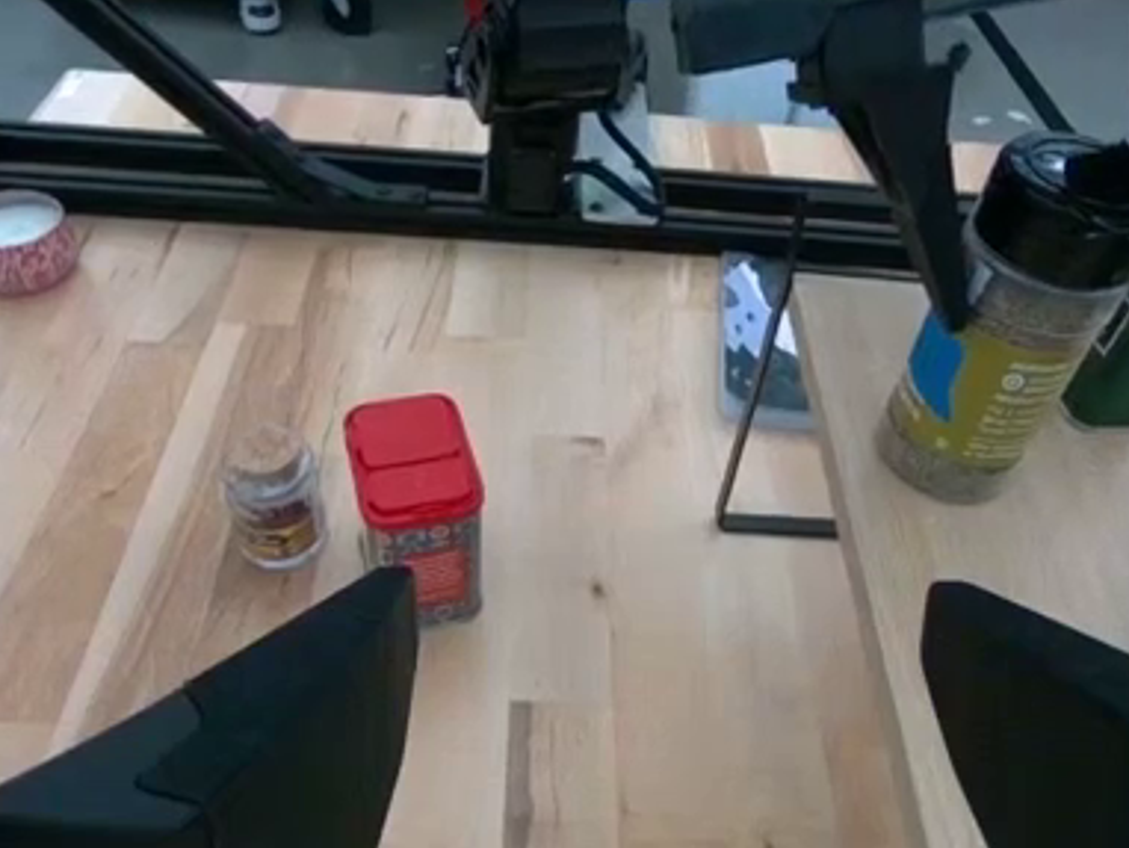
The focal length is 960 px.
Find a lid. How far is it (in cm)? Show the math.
Location: (409, 444)
Endpoints: (351, 473), (470, 450)
Span in pixels = √((470 − 351)² + (473 − 450)²) = 121 px
Real span ≈ 4.7 cm
Distance from the camera = focal length × real span ÷ span in pixels = 960 × 4.7 ÷ 121 = 37.3 cm
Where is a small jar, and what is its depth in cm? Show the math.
Location: (270, 474)
Endpoints: (228, 504), (319, 491)
Span in pixels = √((319 − 228)² + (504 − 491)²) = 92 px
Real span ≈ 3.8 cm
Distance from the camera = focal length × real span ÷ span in pixels = 960 × 3.8 ÷ 92 = 39.7 cm
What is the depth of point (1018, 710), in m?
0.087
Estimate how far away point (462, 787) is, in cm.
37.6
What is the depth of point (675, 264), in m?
0.626
